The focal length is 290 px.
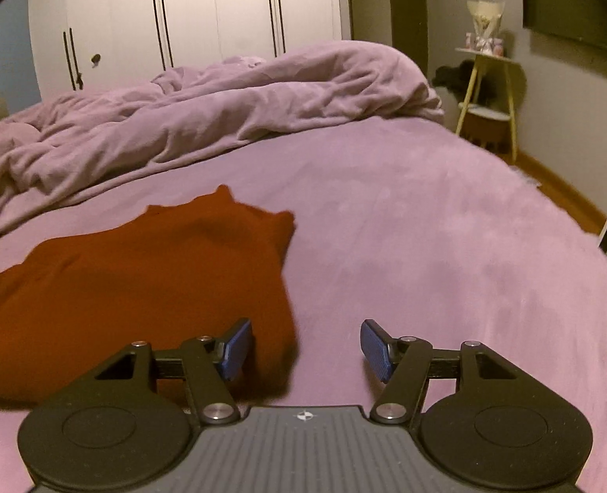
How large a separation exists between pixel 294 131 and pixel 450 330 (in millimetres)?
486

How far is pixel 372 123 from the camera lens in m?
0.54

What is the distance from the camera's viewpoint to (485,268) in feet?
0.70

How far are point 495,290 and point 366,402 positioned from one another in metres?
0.14

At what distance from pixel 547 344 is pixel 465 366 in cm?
14.3

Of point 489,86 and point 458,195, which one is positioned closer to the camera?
point 458,195

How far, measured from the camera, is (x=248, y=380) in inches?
5.85

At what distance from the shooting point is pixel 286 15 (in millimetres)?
1605

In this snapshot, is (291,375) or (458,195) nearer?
(291,375)

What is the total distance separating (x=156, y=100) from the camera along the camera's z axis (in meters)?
0.77

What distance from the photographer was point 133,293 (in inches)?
7.70

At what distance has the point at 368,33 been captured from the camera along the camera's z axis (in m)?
3.17

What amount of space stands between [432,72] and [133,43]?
9.531 feet

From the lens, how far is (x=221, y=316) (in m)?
0.17

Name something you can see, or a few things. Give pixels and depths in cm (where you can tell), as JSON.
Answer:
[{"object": "crumpled purple duvet", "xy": [222, 108], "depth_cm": 51.4}, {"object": "small yellow side table", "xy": [485, 89], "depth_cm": 173.4}, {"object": "garment", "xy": [143, 285]}]

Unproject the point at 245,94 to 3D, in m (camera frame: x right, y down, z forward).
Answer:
(-0.117, -0.310, 0.529)

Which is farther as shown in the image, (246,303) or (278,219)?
(278,219)

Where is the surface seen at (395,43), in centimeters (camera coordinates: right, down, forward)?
(124.4, -279.0, 316.0)
